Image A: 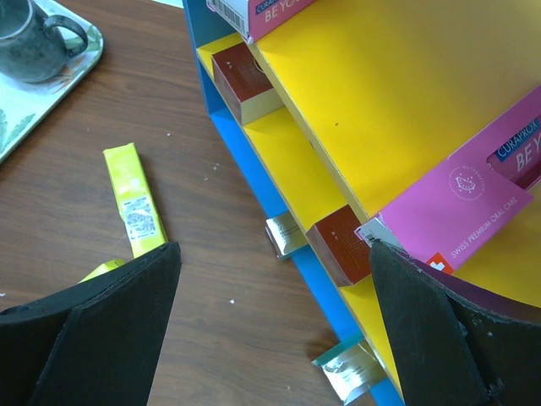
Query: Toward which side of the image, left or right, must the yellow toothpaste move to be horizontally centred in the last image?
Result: right
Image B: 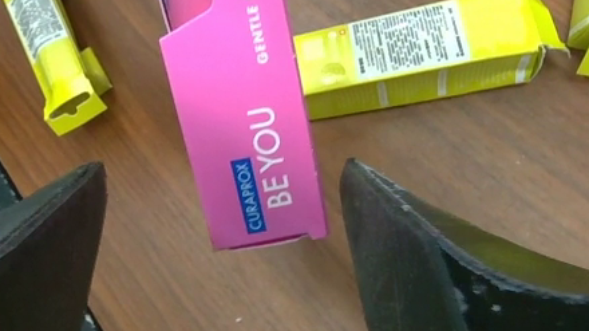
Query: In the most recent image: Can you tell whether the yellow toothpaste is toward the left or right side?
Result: left
